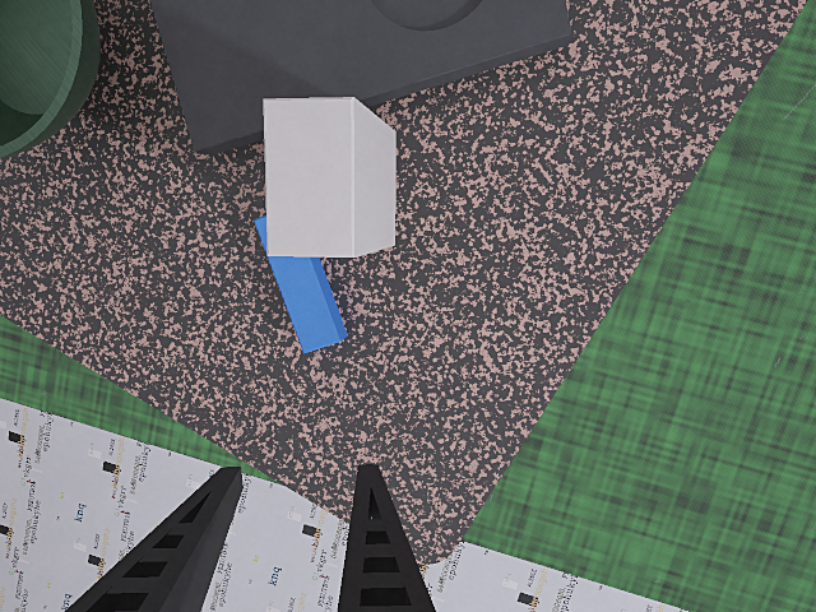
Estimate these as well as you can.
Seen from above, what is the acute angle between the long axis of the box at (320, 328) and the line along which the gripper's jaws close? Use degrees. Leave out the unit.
71
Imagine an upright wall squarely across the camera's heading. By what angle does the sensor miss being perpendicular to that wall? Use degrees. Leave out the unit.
12
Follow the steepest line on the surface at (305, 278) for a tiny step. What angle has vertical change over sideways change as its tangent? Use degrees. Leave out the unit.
0
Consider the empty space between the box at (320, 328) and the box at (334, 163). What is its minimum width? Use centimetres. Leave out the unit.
0.8
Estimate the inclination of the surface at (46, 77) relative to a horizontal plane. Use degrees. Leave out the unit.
0
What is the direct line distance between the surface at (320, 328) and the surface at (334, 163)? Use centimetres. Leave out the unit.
9.5
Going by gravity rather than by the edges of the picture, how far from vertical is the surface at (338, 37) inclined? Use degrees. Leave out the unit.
90
